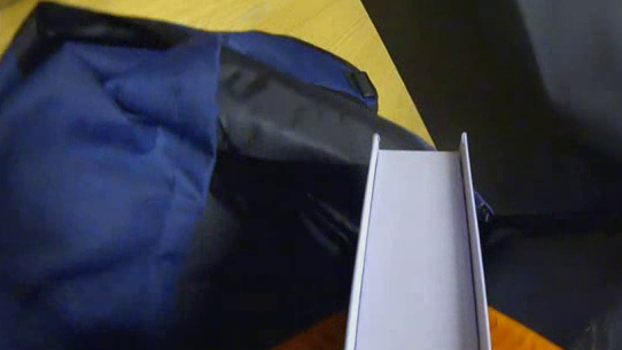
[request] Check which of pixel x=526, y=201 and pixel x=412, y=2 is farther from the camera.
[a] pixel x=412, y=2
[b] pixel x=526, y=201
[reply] b
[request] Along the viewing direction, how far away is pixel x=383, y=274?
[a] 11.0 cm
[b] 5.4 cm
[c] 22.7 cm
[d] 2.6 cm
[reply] a
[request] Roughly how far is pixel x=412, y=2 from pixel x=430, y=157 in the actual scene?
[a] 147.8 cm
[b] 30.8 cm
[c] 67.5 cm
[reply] b
